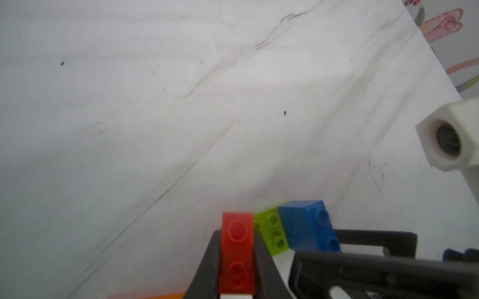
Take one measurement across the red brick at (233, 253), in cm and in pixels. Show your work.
Actual size ≈ 1.4 cm
Opposite edges: (221, 253), (254, 253)
Apparent size = 254 - 221 = 33 px
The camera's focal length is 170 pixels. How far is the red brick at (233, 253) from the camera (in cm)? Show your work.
Depth = focal length · actual size / apparent size = 170 · 1.4 / 33 = 7.2 cm
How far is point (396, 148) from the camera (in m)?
0.210
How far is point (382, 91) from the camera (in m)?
0.236
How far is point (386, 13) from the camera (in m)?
0.302
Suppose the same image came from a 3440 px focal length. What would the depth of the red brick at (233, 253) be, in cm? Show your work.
Depth = focal length · actual size / apparent size = 3440 · 1.4 / 33 = 145.9 cm
